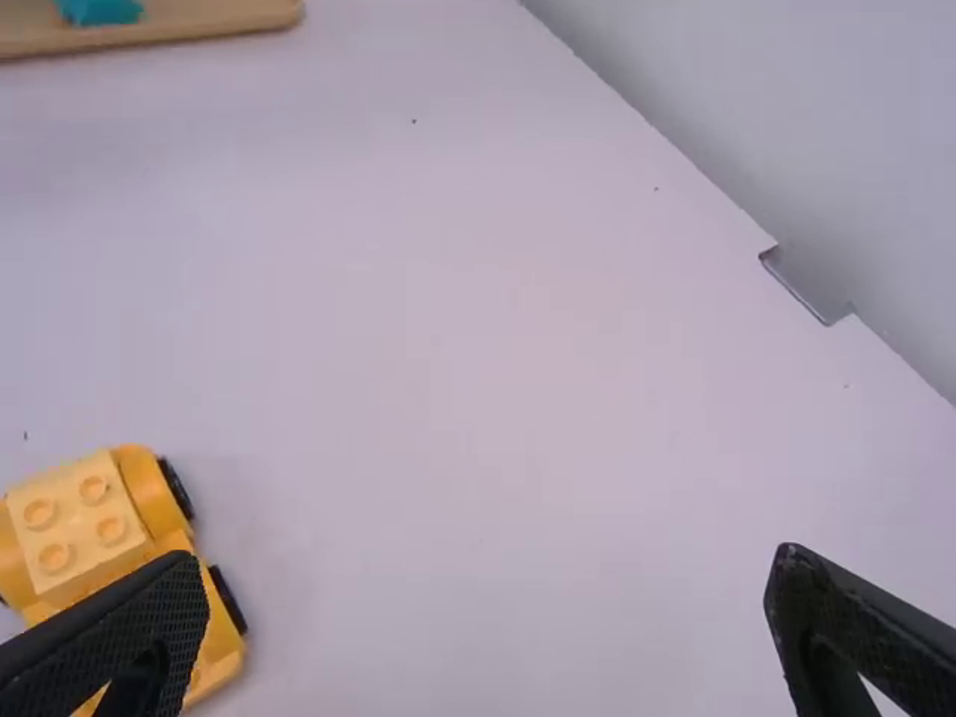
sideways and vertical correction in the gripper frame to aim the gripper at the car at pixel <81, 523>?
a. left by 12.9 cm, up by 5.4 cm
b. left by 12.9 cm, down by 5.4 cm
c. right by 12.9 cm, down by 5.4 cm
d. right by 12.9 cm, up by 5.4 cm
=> b. left by 12.9 cm, down by 5.4 cm
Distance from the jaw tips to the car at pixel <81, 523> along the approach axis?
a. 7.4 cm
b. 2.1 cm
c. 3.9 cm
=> a. 7.4 cm
